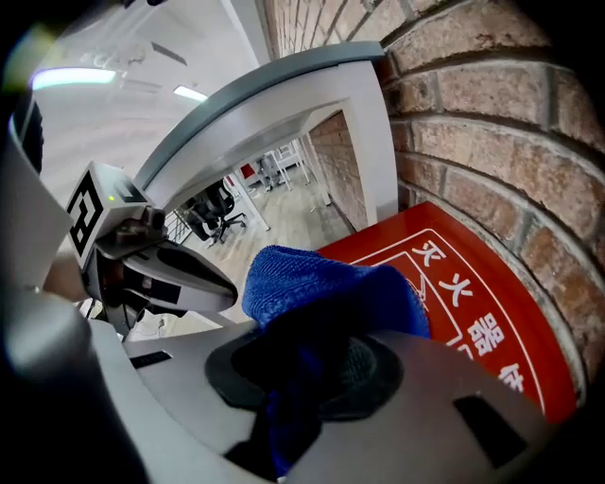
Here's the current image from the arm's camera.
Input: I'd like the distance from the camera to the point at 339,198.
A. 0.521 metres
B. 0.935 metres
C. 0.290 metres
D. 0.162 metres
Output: B
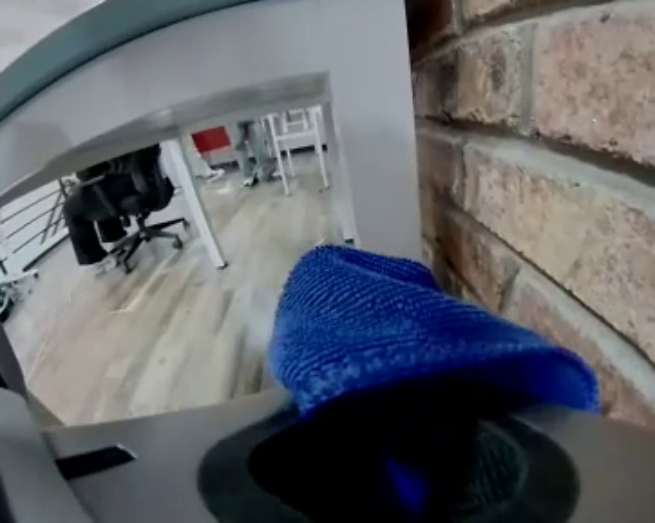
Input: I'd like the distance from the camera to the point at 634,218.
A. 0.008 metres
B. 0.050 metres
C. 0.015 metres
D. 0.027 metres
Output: B
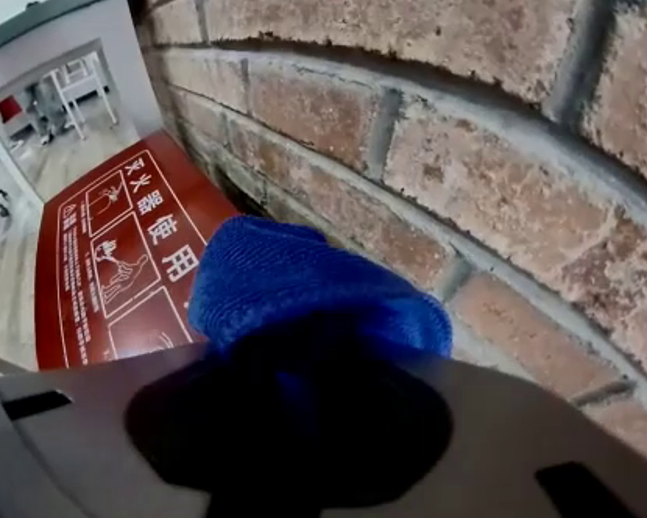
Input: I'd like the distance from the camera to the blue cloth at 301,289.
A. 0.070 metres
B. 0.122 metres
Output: A
